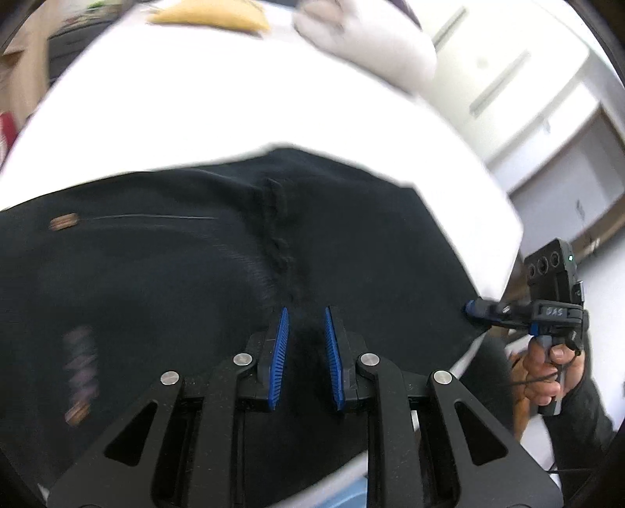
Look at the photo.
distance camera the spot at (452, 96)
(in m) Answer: 1.71 metres.
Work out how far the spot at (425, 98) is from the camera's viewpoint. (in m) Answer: Roughly 1.92 metres.
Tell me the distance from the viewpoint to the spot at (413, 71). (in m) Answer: Roughly 0.88 metres.
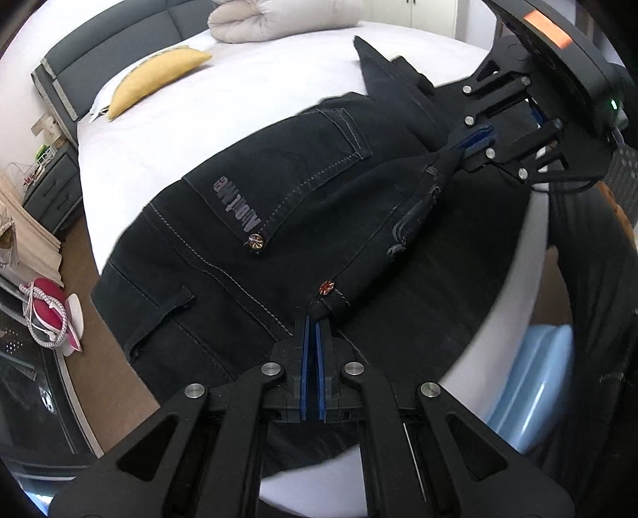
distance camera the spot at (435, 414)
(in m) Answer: 0.05 metres.
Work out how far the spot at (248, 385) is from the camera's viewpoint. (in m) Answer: Roughly 0.07 metres.
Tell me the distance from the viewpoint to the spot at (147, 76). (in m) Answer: Roughly 0.60 metres.
